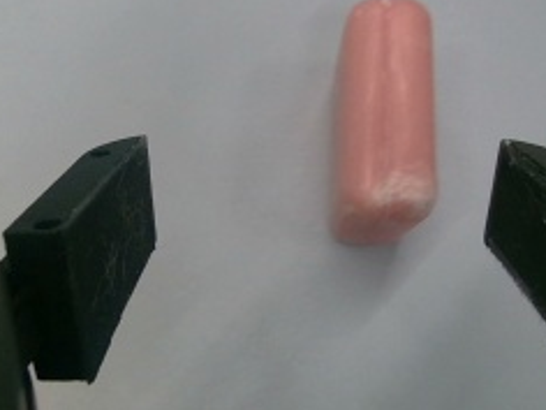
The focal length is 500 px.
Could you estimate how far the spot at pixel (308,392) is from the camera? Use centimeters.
The camera is 18.4 centimetres from the spot at pixel (308,392).
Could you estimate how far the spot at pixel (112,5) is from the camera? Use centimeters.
The camera is 22.9 centimetres from the spot at pixel (112,5).
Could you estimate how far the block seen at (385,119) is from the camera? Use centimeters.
The camera is 15.3 centimetres from the block seen at (385,119).
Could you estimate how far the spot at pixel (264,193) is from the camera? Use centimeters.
The camera is 20.4 centimetres from the spot at pixel (264,193).
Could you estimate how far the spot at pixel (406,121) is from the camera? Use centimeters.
The camera is 15.2 centimetres from the spot at pixel (406,121).
